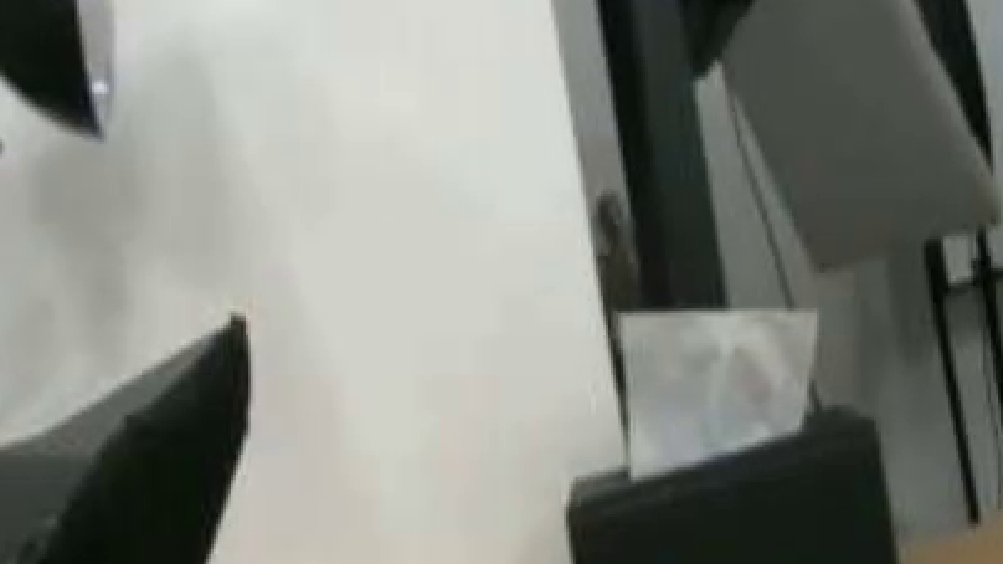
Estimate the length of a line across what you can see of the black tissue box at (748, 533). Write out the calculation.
Actual size ~ 19.4 cm
Edges: (573, 563), (889, 510)
Size in the image = sqrt((889 - 573)**2 + (563 - 510)**2) = 320 px
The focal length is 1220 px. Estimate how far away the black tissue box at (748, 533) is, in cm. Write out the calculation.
Depth = focal length * actual size / size in the image = 1220 * 19.4 / 320 = 74.0 cm
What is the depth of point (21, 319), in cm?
97.9
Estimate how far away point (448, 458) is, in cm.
96.6
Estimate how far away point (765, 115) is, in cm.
224.5
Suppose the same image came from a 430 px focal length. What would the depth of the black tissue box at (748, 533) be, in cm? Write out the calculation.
Depth = focal length * actual size / size in the image = 430 * 19.4 / 320 = 26.1 cm
